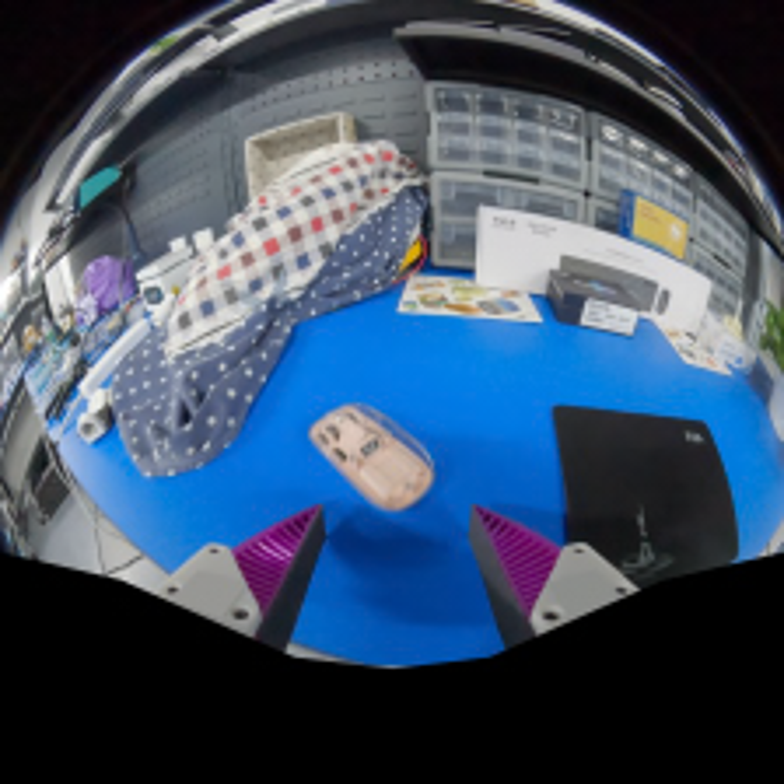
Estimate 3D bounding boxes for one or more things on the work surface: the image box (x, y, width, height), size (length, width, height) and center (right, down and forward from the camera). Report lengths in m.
- beige computer mouse: [308, 406, 126, 105], [0.106, 0.065, 0.022], [-0.013, 0.044, 0.238] m

